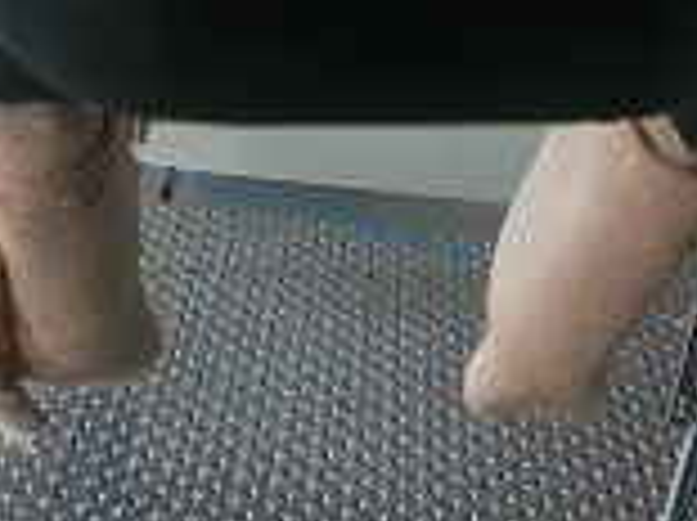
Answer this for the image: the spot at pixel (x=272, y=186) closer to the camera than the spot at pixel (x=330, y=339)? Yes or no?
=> no
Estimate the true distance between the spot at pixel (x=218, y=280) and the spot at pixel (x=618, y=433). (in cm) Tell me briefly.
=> It comes to 27.9 centimeters.
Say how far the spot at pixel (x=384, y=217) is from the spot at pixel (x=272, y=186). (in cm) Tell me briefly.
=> The distance is about 9.2 centimeters.
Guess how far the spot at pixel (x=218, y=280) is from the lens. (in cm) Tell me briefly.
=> About 91.8 centimeters from the camera.
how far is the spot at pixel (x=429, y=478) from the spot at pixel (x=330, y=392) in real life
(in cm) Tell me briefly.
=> Around 9.1 centimeters.
